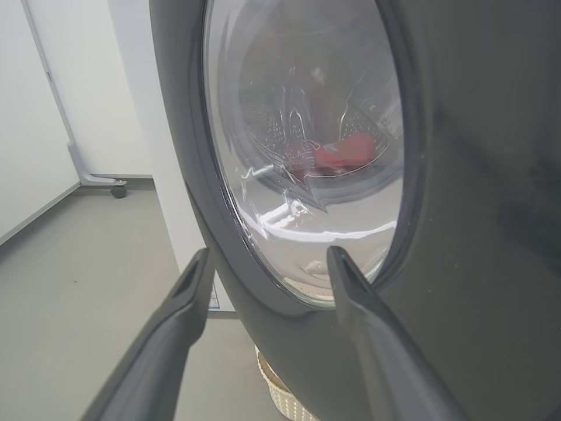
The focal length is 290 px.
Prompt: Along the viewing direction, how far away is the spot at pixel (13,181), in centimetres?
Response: Measured from the camera, the spot at pixel (13,181) is 83.8cm away.

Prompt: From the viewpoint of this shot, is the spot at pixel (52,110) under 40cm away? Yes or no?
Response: no

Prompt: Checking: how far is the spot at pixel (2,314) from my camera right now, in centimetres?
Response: The camera is separated from the spot at pixel (2,314) by 62.8cm.

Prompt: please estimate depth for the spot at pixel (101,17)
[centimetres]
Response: The depth of the spot at pixel (101,17) is 82.0cm.

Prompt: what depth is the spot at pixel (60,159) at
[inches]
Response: Looking through the camera, the spot at pixel (60,159) is about 39.7in away.

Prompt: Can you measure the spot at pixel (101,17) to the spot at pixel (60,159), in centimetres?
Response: A straight line from the spot at pixel (101,17) to the spot at pixel (60,159) would be 52.4cm long.

